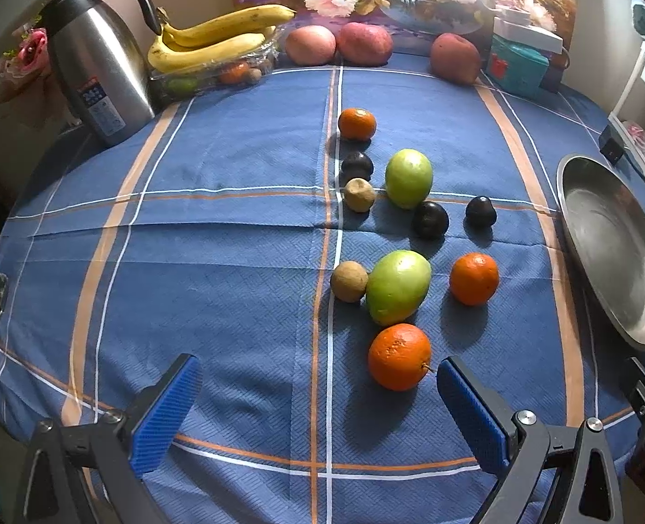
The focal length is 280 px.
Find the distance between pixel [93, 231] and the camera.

0.237 metres from the camera.

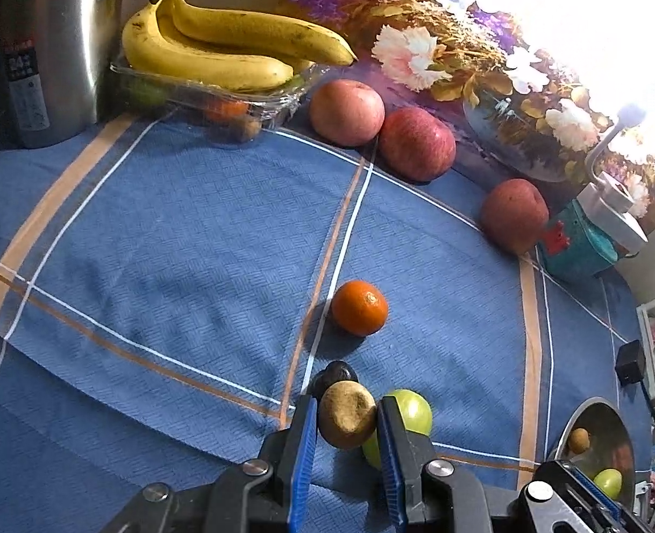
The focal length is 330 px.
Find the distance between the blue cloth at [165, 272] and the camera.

0.195 metres from the camera.

